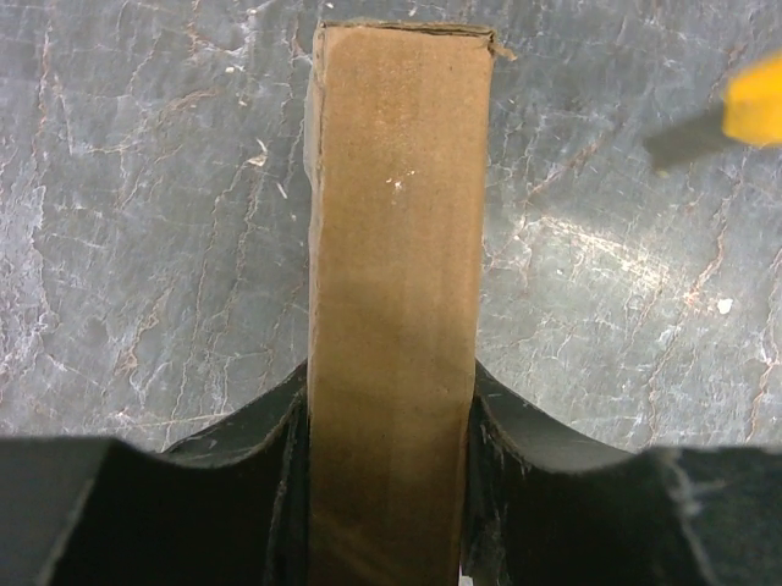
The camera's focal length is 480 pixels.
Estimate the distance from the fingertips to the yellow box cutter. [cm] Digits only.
10.5

